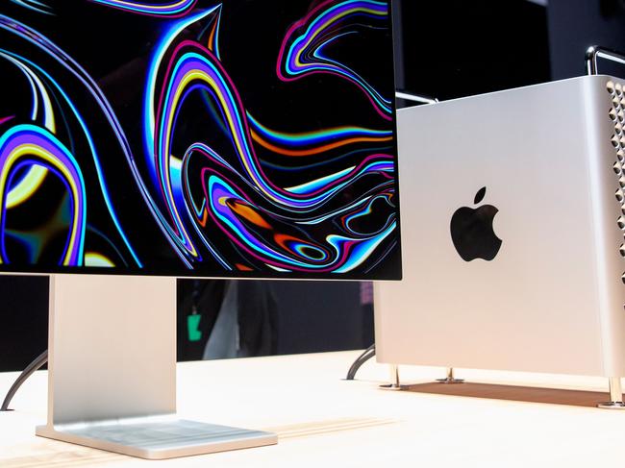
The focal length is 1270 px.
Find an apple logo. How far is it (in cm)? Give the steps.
Location: (475, 231)
Opposite edges: (476, 258), (478, 190)
Size in pixels = √((478 - 476)² + (258 - 190)²) = 68 px
True size ≈ 11.2 cm
Depth = focal length × true size / size in pixels = 1270 × 11.2 / 68 = 209.2 cm
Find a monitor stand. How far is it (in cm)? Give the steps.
Location: (123, 371)
Opposite edges: (56, 275), (183, 455)
Size in pixels = √((183 - 56)² + (455 - 275)²) = 220 px
True size ≈ 29.0 cm
Depth = focal length × true size / size in pixels = 1270 × 29.0 / 220 = 167.4 cm
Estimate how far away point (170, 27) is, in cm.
160.6
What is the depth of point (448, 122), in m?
2.146
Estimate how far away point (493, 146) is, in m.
2.080
